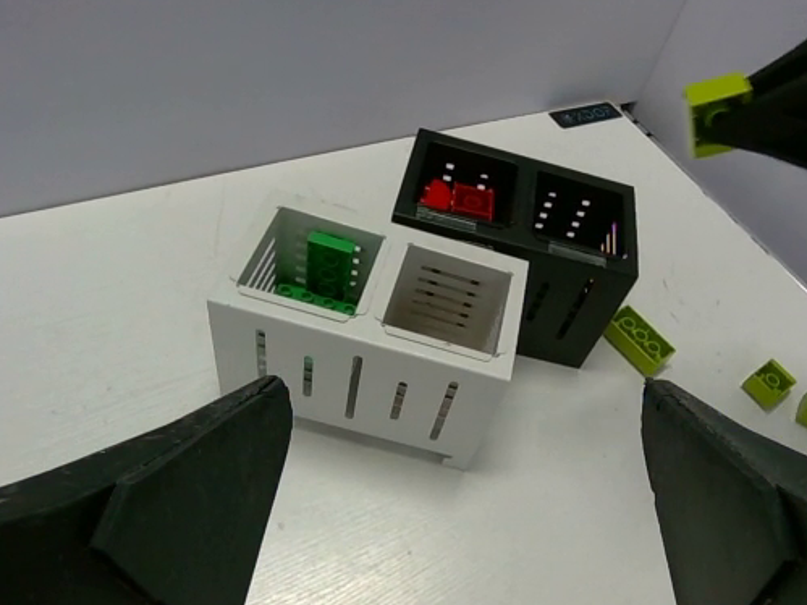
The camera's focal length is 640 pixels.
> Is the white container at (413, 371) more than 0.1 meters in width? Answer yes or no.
yes
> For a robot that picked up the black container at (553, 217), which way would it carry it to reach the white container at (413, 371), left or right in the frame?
left
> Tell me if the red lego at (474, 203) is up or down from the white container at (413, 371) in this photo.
up
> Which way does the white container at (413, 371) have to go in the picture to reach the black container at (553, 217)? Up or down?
up
